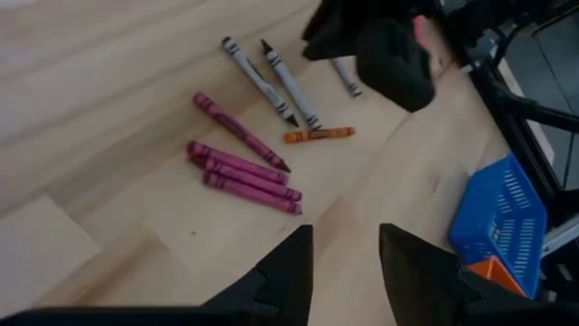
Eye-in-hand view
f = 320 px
- Which way does the pink crayon at column 200, row 152 travel if it's shoved inward, toward the photo's middle, right or left?
(A) right (B) left
- (A)
- If the robot's rightward approach in the camera view was meant to end in line with the magenta crayon at column 206, row 104, which error did it make, overshot or stopped short?
(A) stopped short (B) overshot
- (B)
- Should the gripper head right in the camera's view if it wants to get sideways closer to the grey-white crayon at column 272, row 56?
(A) no (B) yes
- (A)
- Suppose the pink crayon at column 200, row 152 gets packed so it sits right over the orange crayon at column 296, row 137. In the photo, does the pink crayon at column 200, row 152 move right or left?
(A) right (B) left
- (A)
